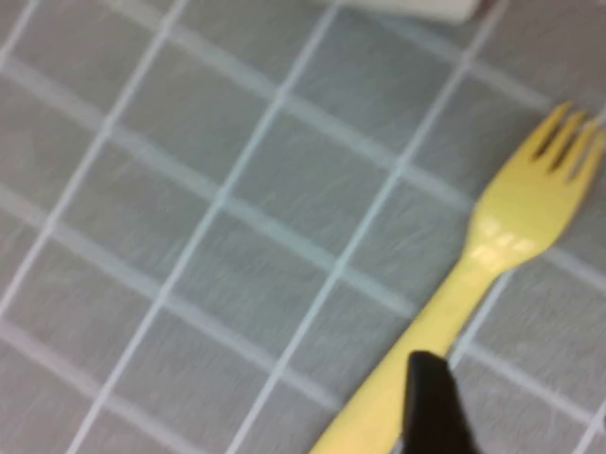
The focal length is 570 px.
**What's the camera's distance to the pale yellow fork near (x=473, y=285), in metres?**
0.219 metres

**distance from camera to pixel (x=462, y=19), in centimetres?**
23.3 centimetres

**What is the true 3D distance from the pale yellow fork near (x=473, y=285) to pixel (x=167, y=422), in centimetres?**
13.4 centimetres

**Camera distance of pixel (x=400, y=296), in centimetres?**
22.9 centimetres

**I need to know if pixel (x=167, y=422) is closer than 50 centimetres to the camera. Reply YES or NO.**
YES

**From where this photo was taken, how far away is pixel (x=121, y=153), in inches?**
9.6 inches

